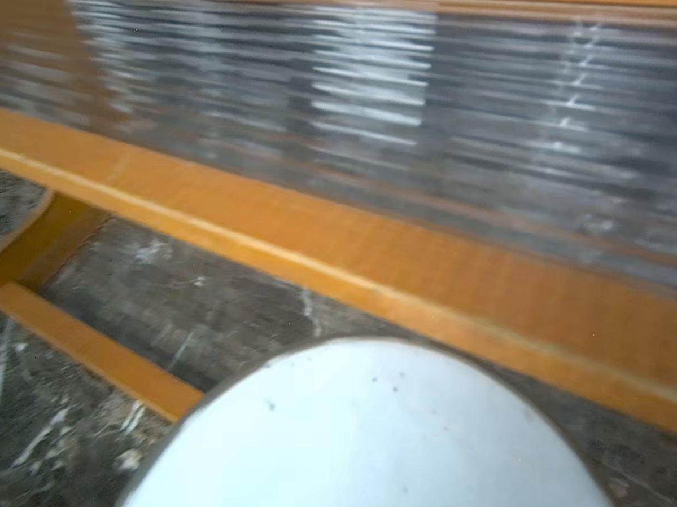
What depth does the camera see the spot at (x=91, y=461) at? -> about 23.5 centimetres
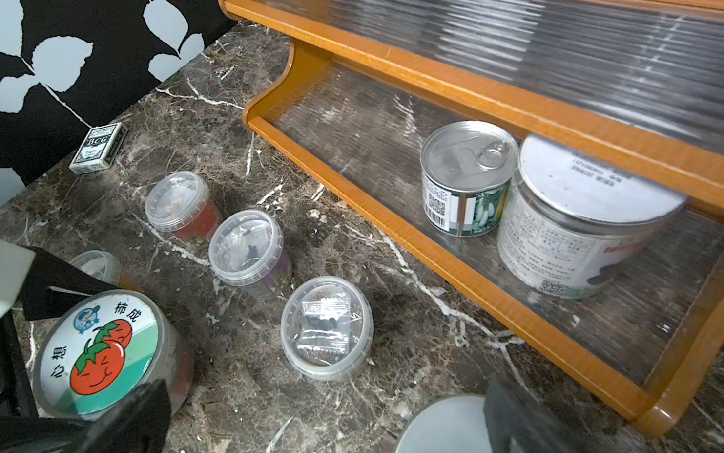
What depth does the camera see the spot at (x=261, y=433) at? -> about 27.1 centimetres
